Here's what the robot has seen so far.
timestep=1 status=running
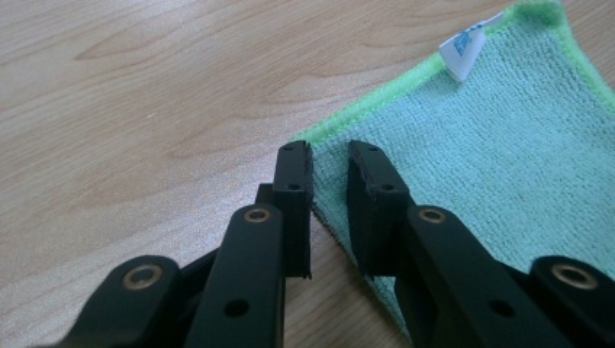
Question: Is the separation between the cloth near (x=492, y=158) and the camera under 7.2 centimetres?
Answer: nope

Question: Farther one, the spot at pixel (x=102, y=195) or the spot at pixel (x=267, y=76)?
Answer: the spot at pixel (x=267, y=76)

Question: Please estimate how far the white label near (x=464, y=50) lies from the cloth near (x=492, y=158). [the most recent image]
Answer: 3.9 centimetres

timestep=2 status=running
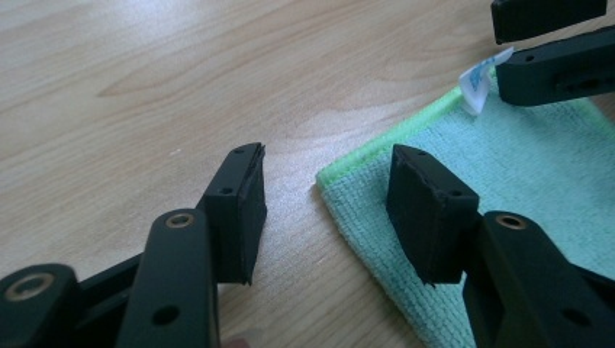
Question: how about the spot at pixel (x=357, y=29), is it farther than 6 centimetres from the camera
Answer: yep

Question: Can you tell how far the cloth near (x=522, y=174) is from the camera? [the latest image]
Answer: 11.5 centimetres

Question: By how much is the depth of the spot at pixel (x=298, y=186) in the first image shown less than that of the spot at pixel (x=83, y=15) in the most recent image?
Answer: 5.4 centimetres

